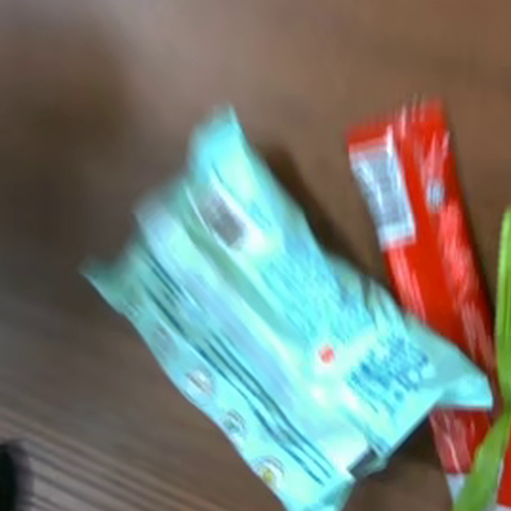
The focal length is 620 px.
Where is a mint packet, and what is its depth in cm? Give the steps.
Pixel: (285, 340)
Endpoints: (191, 400), (346, 265)
Apparent span = sqrt((346 - 191)^2 + (400 - 265)^2) = 206 px
Actual span ≈ 6.9 cm
Distance from the camera = focal length * actual span / apparent span = 620 * 6.9 / 206 = 20.8 cm
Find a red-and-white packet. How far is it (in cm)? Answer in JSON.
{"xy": [403, 164], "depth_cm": 21.4}
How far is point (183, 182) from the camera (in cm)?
23.3
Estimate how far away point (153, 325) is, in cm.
21.0
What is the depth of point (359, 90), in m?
0.22
